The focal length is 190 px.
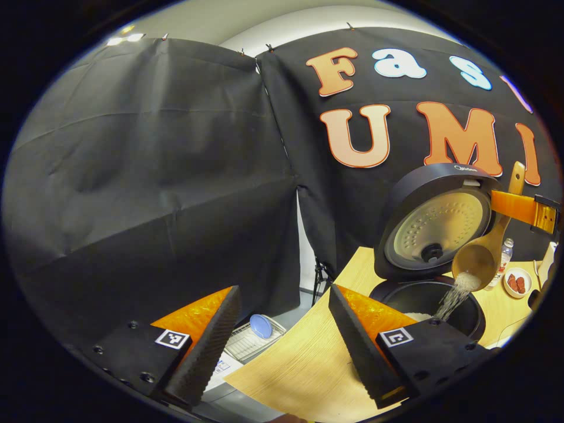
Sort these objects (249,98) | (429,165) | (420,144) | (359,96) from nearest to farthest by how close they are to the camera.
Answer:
(429,165) < (420,144) < (359,96) < (249,98)

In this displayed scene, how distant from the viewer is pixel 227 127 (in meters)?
0.684

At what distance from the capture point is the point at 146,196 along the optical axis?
0.426 meters

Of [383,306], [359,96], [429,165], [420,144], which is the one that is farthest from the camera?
[359,96]

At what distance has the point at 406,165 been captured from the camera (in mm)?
634

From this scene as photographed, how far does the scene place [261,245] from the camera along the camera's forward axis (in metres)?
0.882

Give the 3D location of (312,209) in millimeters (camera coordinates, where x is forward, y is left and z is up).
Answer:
(1091, -181, 14)

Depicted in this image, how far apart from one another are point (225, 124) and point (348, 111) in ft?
1.816

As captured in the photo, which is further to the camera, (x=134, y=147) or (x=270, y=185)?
(x=270, y=185)

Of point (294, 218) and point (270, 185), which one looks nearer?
point (270, 185)

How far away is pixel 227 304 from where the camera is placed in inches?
4.35

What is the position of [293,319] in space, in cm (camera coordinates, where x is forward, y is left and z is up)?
(128.9, -9.6, -99.9)

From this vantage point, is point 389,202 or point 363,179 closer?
point 389,202

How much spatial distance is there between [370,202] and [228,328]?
874 millimetres

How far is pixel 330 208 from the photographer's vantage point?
105.5 cm

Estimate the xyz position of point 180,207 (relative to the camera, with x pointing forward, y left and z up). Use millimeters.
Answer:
(508, 308, 15)

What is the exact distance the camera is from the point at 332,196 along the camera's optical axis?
102.4 cm

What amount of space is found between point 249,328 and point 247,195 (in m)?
1.160

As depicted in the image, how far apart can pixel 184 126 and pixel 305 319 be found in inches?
30.85

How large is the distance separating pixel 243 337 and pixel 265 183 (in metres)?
1.244

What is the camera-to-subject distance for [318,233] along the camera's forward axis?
3.705 ft

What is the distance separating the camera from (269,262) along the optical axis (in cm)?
98.8

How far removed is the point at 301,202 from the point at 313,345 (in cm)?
88.0
